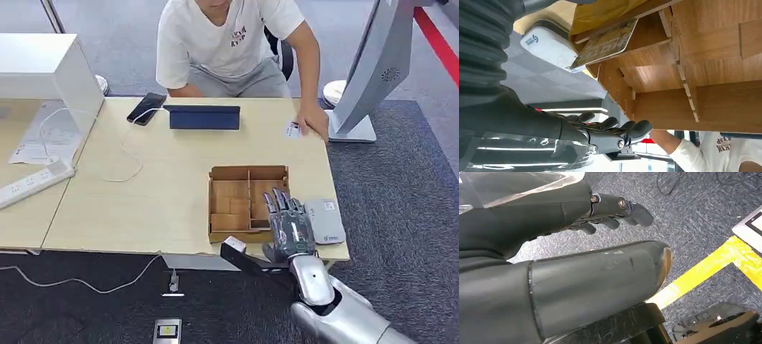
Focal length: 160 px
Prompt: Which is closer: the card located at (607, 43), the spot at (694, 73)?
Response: card located at (607, 43)

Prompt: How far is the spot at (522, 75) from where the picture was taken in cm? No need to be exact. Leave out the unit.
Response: 272

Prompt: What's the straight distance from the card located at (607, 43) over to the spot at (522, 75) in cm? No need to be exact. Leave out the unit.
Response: 305

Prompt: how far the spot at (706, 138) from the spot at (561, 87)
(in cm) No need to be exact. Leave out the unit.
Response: 284

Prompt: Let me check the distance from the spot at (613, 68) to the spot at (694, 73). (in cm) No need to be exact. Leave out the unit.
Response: 11

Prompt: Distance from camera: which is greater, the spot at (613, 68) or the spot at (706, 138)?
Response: spot at (706, 138)

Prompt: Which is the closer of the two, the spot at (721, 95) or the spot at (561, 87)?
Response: spot at (721, 95)

